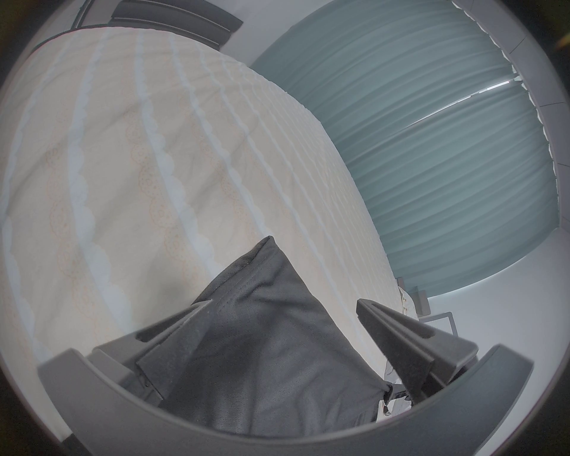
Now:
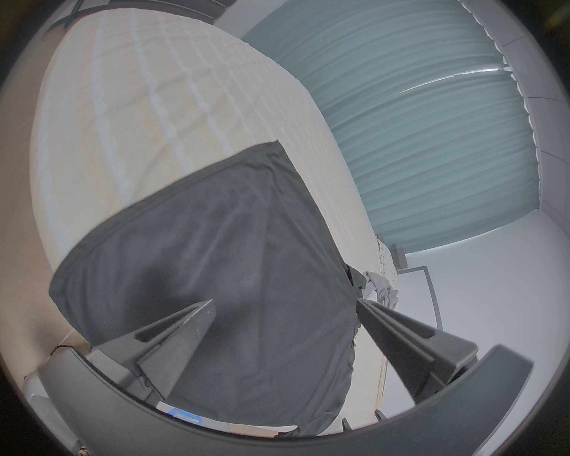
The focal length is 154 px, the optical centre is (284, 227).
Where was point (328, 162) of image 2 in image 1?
[352, 220]
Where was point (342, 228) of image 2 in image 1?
hidden
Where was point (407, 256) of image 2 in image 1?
[430, 300]
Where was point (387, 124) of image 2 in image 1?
[409, 156]
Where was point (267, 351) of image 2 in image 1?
out of view
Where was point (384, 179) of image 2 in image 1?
[406, 218]
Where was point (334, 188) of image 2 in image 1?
[361, 261]
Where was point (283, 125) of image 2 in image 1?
[289, 190]
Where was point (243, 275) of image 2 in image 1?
out of view
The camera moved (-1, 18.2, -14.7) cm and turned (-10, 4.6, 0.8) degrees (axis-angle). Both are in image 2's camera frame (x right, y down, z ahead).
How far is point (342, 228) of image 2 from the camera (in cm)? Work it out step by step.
Same point in image 1: hidden, so can't triangulate
Depth by eye ≈ 53.6 cm
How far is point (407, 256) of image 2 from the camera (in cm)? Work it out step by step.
Same point in image 1: (430, 300)
Lens distortion: too large to triangulate
Depth by eye ≈ 154.0 cm
